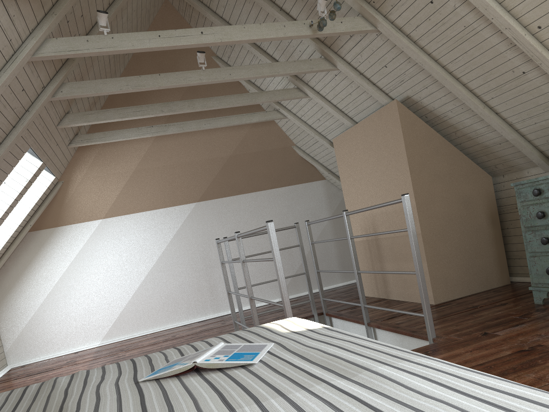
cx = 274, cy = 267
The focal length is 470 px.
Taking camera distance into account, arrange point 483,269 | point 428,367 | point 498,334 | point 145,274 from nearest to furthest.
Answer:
point 428,367, point 498,334, point 483,269, point 145,274

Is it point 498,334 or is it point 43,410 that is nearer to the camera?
point 43,410

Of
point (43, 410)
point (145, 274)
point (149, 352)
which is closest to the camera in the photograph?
point (43, 410)

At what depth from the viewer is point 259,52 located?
390cm

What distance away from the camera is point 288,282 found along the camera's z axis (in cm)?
554

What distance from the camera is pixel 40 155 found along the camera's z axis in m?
3.61

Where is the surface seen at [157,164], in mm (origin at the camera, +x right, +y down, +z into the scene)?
(-1191, -1050, 4815)

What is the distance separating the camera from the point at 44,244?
479 cm

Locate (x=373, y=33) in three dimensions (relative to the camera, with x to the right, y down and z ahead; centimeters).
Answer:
(64, -151, 305)

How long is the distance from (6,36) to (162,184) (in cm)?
283

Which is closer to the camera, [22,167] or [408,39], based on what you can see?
[408,39]

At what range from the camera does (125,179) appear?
15.7ft

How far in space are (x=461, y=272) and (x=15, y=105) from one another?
318cm

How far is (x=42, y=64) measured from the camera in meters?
2.65

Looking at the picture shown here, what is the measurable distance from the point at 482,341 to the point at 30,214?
13.1ft

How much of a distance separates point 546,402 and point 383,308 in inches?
99.8

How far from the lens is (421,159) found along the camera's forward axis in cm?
349

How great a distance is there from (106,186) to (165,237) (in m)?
0.80

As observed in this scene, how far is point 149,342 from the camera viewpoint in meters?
4.51

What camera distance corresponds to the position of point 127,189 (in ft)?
15.9

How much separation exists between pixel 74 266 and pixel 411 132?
352 cm

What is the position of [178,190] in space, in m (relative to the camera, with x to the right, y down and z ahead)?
(-1.03, -0.82, 5.07)

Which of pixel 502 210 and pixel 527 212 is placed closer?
pixel 527 212
